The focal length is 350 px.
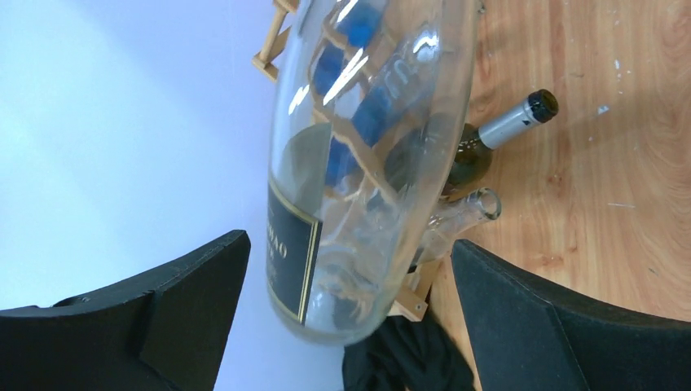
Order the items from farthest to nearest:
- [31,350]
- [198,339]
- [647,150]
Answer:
1. [647,150]
2. [198,339]
3. [31,350]

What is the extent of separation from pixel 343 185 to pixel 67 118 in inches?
24.05

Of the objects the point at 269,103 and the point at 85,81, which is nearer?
the point at 85,81

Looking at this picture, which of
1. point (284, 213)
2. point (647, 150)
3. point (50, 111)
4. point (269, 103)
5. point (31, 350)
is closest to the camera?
point (31, 350)

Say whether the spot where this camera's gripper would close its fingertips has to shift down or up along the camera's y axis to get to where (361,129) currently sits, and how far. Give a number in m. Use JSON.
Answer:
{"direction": "up", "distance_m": 0.042}

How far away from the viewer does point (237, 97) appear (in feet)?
2.163

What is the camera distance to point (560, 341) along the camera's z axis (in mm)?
72

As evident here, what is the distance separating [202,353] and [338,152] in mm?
78

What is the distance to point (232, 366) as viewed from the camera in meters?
0.653

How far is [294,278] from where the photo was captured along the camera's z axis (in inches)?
6.20

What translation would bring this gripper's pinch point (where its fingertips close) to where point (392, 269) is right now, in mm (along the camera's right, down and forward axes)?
(20, 15, 19)

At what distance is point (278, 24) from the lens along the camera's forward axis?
1.605ft

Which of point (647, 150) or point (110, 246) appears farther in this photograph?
point (110, 246)

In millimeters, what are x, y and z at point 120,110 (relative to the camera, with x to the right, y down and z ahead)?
(-379, -145, 570)

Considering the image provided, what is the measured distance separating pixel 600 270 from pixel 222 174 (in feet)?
1.910

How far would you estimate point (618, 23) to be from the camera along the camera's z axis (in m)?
0.323

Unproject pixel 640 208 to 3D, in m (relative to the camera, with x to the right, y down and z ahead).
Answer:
(0.265, 0.008, 0.319)

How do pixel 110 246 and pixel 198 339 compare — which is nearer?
pixel 198 339

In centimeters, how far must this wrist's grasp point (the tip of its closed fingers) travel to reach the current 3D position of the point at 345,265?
1.2

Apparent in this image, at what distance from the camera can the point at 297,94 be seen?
0.414ft

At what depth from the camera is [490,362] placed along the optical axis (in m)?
0.108

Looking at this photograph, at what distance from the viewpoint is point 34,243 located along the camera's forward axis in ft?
1.711

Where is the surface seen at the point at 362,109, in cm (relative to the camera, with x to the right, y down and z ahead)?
(0.4, -3.0, 11.9)

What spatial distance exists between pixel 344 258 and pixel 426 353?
1.492 feet

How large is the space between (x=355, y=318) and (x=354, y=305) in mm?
13

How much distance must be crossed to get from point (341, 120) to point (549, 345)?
3.45 inches

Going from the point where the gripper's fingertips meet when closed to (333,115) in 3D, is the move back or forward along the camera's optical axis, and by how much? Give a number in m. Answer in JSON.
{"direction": "back", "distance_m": 0.028}
